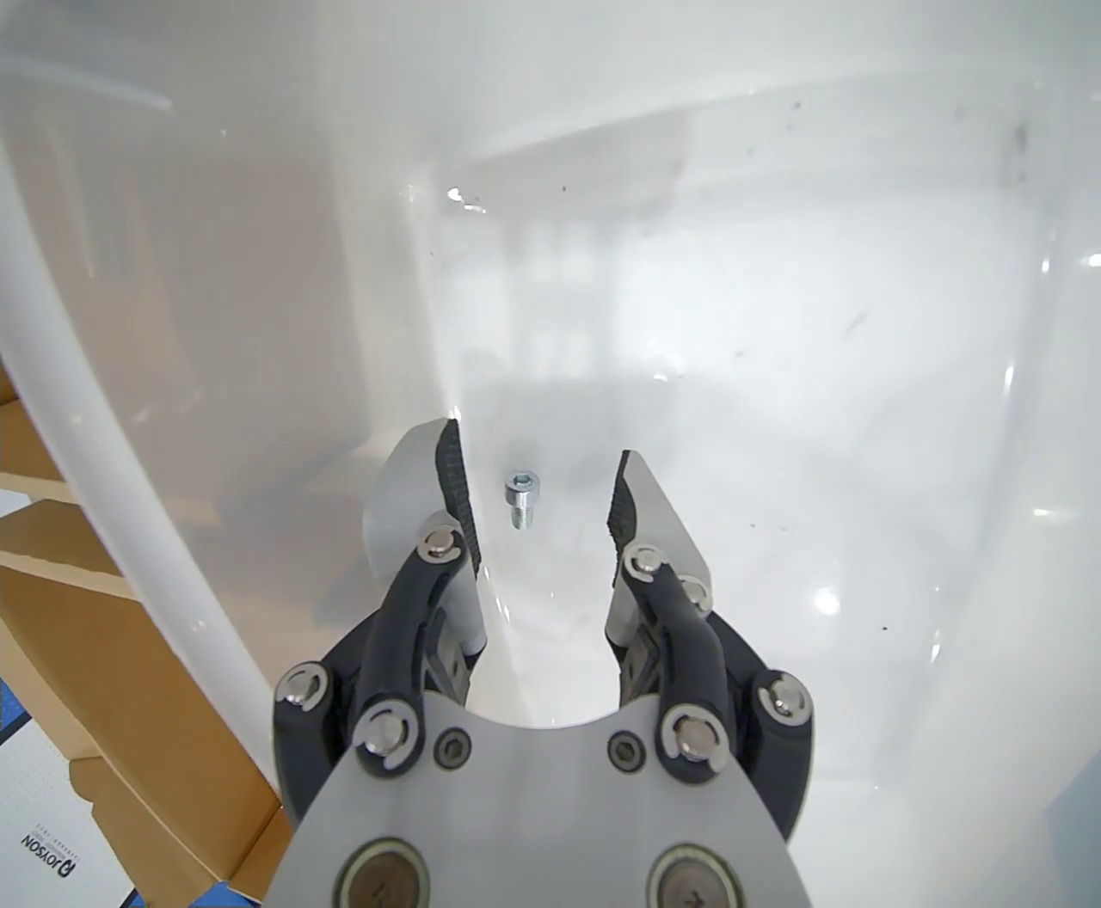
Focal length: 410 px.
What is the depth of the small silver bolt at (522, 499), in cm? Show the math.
True span ≈ 2.4 cm
Edges: (522, 470), (522, 530)
Span in the image = 530 - 470 = 60 px
Depth = focal length * true span / span in the image = 410 * 2.4 / 60 = 16.4 cm
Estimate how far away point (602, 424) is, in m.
0.139
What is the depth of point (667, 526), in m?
0.103
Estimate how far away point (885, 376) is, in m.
0.113
